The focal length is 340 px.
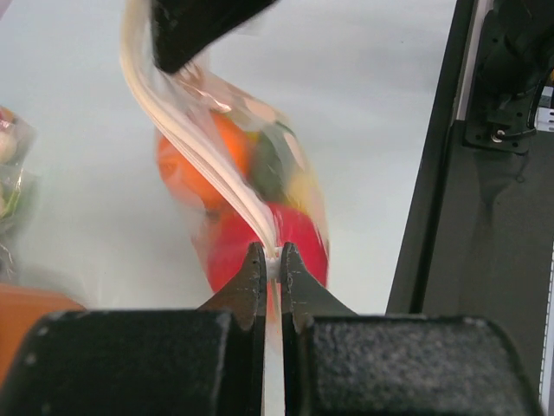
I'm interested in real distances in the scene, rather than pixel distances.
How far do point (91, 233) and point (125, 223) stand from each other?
48 millimetres

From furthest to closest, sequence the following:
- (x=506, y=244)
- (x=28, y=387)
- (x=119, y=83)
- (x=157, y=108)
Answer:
1. (x=119, y=83)
2. (x=506, y=244)
3. (x=157, y=108)
4. (x=28, y=387)

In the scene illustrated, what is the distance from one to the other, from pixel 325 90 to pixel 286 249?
0.36 meters

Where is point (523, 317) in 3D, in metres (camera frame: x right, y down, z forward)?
(0.251, 0.110, 0.345)

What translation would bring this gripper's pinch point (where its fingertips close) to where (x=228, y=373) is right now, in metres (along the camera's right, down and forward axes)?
(-0.004, 0.002, -0.109)

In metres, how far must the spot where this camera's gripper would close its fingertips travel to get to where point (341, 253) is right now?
0.25

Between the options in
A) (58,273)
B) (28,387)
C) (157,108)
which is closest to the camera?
(28,387)

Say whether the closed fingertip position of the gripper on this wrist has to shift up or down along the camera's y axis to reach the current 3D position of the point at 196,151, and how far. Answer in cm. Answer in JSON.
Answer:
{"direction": "up", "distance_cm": 4.7}

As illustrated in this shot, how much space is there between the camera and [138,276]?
1.339 feet

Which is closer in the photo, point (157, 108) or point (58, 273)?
point (157, 108)

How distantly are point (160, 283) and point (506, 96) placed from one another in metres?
0.47

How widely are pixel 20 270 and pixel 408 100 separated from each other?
0.54m

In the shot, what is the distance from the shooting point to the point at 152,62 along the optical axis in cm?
18.3

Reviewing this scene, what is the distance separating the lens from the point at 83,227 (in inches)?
17.10

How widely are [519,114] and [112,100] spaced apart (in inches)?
21.02

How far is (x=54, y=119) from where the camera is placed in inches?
19.19

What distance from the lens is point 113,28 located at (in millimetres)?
522

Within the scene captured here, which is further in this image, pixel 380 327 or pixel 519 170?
pixel 519 170

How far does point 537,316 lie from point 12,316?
1.598 feet

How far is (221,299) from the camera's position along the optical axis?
0.282 feet

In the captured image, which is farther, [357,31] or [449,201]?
[357,31]

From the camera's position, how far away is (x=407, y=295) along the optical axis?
368mm

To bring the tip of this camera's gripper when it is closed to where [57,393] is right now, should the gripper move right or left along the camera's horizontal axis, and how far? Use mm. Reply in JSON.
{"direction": "left", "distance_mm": 18}

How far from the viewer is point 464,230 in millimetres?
376

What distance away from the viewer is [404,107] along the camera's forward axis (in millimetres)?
428

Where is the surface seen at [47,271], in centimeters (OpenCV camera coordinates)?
(-29.5, 7.7, 42.3)

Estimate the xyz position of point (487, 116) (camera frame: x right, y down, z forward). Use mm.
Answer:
(245, -111, 394)
